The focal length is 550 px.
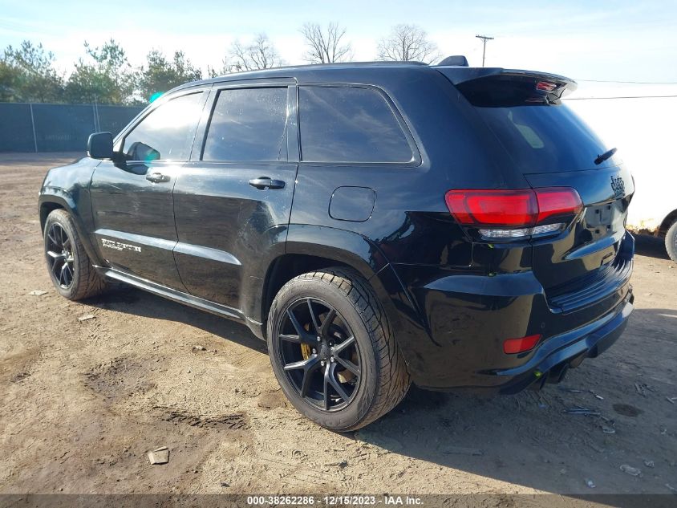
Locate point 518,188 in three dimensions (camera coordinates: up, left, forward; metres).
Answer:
(0.27, -0.75, 2.27)

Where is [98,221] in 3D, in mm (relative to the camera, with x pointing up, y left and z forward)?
(251, 1877, 4283)

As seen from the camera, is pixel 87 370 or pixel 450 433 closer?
pixel 450 433

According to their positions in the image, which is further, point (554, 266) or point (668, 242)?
point (668, 242)

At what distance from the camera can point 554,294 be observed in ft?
8.08

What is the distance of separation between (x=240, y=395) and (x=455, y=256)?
5.55ft

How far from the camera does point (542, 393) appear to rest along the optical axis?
3.32m

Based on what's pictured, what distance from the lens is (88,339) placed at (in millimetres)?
4083

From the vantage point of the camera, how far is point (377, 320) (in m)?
2.56

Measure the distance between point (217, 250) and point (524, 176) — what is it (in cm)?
185

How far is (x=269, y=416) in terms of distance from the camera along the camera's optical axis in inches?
120

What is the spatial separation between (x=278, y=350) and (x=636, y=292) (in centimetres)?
384

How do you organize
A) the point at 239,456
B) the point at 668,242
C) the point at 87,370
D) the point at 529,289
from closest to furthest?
the point at 529,289, the point at 239,456, the point at 87,370, the point at 668,242

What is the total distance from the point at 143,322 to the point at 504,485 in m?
3.09

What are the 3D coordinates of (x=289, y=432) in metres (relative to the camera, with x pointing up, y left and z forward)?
(-0.95, 0.26, 2.90)

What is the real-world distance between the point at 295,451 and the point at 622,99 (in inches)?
236

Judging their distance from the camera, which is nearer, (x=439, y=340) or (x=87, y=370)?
(x=439, y=340)

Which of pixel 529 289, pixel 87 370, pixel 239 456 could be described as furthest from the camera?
pixel 87 370

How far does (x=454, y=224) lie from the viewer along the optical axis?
2.30m

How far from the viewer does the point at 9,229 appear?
7910mm

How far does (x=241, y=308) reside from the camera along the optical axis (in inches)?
130

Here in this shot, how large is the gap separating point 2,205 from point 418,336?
389 inches

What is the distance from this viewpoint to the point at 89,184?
433 centimetres
